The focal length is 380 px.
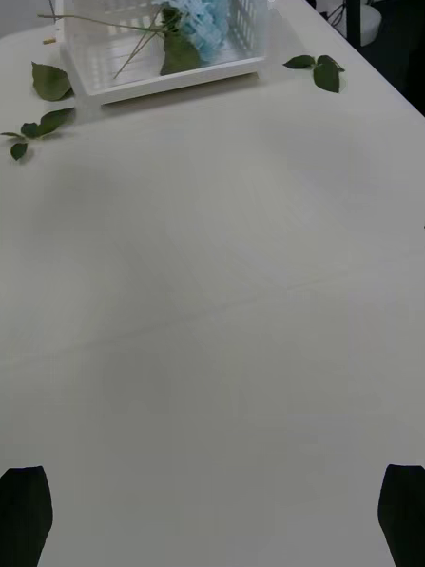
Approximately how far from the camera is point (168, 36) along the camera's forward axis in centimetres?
70.2

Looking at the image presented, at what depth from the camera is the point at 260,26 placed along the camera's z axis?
0.664 meters

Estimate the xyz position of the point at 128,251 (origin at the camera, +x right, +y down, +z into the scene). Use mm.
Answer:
(-112, -42, 501)

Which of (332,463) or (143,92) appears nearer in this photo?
(332,463)

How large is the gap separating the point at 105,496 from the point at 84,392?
0.107 meters

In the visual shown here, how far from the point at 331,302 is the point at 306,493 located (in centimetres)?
20.6

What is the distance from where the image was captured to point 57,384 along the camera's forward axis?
40.7cm

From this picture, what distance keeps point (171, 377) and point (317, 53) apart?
690 mm

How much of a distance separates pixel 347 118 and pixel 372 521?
0.572 meters

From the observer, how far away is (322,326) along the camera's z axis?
422 mm

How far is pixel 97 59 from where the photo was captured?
0.766m

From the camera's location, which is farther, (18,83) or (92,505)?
(18,83)

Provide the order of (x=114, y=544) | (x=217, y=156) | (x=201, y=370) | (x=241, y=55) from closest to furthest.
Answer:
1. (x=114, y=544)
2. (x=201, y=370)
3. (x=217, y=156)
4. (x=241, y=55)

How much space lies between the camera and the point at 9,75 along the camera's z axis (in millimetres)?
790

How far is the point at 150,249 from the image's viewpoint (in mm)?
501

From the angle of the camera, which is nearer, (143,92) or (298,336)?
(298,336)

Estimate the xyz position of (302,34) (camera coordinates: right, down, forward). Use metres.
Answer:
(0.187, -0.515, 0.783)

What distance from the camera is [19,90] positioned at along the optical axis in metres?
0.753

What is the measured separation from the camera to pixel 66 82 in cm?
72.9

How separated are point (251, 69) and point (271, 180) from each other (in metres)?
0.264

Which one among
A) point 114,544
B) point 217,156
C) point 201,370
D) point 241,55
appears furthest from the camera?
point 241,55

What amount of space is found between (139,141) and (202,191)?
169mm

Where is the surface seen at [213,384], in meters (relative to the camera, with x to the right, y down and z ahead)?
(0.001, 0.108, 0.395)
